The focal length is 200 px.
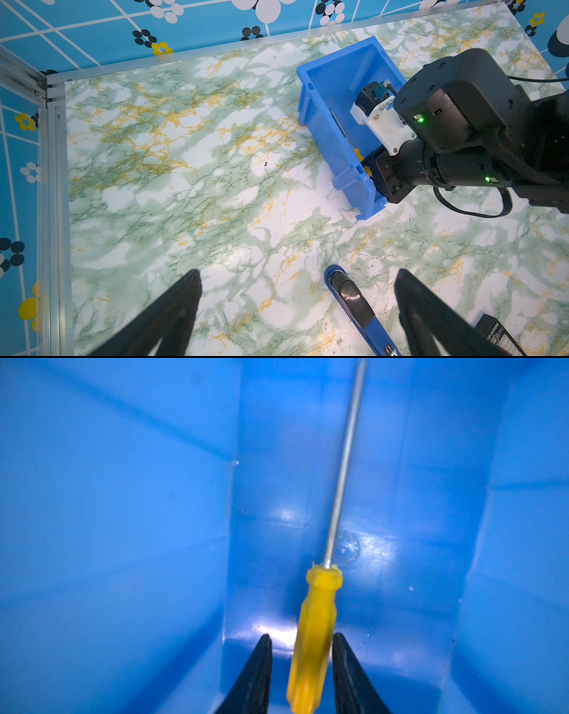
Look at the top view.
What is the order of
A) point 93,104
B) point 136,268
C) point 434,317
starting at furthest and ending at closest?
point 93,104, point 136,268, point 434,317

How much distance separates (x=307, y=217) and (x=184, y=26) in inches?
16.49

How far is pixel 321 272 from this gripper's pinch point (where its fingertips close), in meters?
0.267

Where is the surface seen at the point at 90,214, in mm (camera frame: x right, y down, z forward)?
(-323, 71, 314)

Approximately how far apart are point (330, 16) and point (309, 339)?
24.21 inches

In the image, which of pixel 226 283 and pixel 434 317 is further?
pixel 226 283

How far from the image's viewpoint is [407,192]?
0.879 ft

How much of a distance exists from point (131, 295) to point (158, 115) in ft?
0.908

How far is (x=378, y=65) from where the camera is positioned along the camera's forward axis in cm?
33.7

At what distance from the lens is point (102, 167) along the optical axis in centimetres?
33.3

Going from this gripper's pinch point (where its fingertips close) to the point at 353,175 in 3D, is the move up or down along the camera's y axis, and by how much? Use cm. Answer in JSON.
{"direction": "up", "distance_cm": 3.8}

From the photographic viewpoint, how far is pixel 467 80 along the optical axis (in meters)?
0.136

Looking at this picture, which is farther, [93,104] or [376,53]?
[93,104]

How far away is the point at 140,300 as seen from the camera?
0.962 feet

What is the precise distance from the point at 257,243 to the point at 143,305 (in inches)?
7.10

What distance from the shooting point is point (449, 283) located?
35.0cm

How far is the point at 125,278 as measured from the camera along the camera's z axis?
298mm

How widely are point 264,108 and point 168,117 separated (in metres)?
0.177

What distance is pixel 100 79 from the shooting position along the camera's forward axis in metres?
0.371

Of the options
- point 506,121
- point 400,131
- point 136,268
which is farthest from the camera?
point 136,268

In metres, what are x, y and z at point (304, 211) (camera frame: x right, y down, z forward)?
(0.017, 0.075, 0.354)

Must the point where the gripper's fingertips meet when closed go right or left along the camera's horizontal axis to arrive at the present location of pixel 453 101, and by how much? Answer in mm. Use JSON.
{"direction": "right", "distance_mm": 120}

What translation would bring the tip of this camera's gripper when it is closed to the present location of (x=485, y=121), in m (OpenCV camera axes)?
(0.142, -0.081, 0.054)

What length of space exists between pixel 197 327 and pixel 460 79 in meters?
0.410

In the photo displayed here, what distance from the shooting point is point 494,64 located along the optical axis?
0.147 metres

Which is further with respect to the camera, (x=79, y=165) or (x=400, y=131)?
(x=79, y=165)

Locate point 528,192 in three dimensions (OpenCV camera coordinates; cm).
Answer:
(17.7, 2.0, 15.1)
